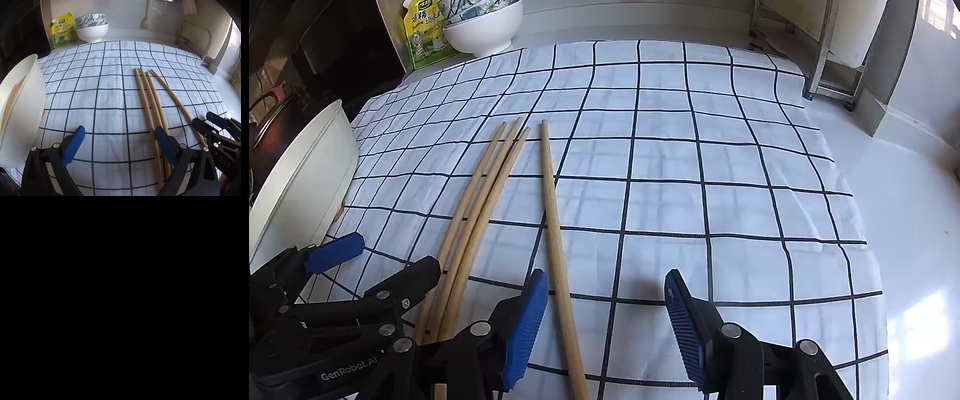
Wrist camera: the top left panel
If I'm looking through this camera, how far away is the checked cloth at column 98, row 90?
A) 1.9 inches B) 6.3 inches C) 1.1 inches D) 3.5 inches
B
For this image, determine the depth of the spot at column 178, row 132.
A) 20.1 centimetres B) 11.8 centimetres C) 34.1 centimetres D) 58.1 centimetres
B
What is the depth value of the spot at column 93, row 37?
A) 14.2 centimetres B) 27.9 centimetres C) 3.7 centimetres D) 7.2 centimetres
B
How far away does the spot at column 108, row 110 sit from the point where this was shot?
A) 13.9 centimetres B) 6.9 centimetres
A
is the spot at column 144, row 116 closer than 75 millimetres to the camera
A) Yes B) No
B
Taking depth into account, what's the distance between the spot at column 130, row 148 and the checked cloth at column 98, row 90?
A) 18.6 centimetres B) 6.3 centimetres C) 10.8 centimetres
C
